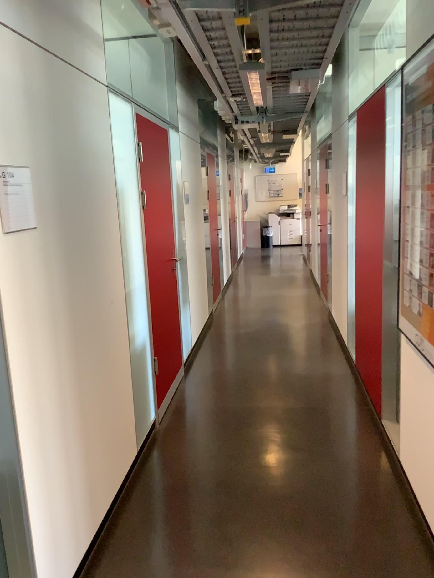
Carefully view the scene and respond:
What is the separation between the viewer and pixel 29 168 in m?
1.73

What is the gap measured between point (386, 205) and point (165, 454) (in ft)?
6.39

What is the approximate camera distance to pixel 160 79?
14.7ft

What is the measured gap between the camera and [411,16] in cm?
206

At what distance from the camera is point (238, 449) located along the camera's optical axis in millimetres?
3110

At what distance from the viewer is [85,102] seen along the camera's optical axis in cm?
230

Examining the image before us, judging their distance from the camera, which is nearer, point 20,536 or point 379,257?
point 20,536

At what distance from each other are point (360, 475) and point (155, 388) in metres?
1.47

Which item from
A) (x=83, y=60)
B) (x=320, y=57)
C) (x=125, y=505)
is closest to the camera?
(x=83, y=60)

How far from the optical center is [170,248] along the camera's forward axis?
3949 millimetres

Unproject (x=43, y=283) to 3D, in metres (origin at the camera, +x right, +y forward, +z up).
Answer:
(-0.64, 1.83, 0.02)

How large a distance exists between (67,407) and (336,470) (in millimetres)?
1610

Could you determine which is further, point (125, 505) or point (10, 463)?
point (125, 505)

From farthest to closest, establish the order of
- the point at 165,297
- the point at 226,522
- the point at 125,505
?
the point at 165,297, the point at 125,505, the point at 226,522

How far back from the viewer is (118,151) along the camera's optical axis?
9.05 feet

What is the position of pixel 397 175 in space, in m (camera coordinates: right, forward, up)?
(0.84, 2.33, 0.53)

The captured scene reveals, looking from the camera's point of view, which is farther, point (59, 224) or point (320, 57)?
point (320, 57)

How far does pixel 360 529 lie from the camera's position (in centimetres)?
236

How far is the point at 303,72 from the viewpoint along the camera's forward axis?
3.08m

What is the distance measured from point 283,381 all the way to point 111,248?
215 centimetres

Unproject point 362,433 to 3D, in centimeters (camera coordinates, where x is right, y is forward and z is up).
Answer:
(94, 326, -94)

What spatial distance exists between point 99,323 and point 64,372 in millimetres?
452

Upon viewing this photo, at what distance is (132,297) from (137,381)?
1.69ft
